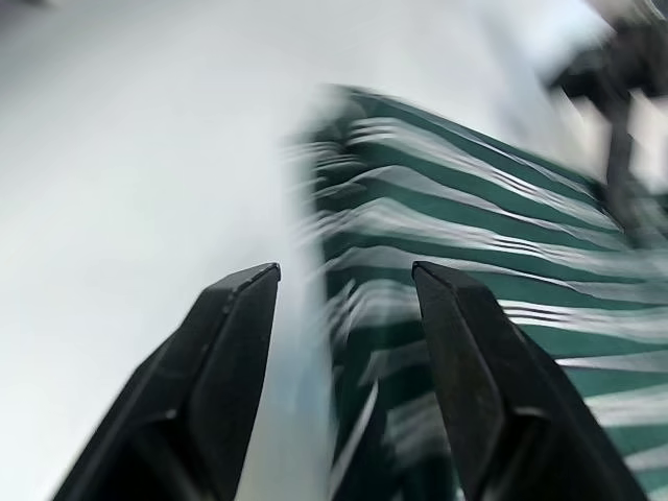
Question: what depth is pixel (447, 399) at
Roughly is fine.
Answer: 70 millimeters.

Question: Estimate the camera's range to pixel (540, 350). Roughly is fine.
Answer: 60 millimeters.

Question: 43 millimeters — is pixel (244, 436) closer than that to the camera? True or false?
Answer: False.

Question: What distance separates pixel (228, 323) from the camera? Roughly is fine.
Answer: 64 millimeters.

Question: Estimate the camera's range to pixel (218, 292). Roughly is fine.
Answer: 71 millimeters.

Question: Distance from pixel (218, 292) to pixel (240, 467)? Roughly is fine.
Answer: 38 millimeters.

